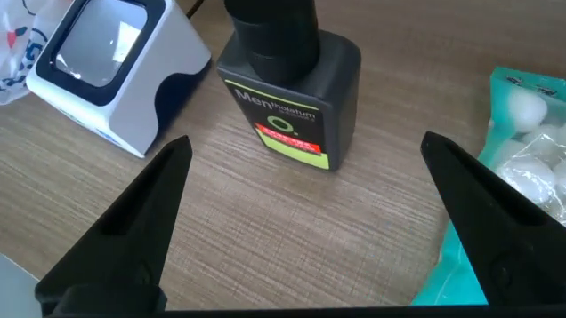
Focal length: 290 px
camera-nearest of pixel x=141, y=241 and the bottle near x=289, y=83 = Pixel x=141, y=241.
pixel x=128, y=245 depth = 7 centimetres.
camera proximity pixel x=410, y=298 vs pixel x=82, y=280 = Pixel x=82, y=280.
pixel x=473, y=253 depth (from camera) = 9 centimetres.
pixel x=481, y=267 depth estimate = 8 centimetres.
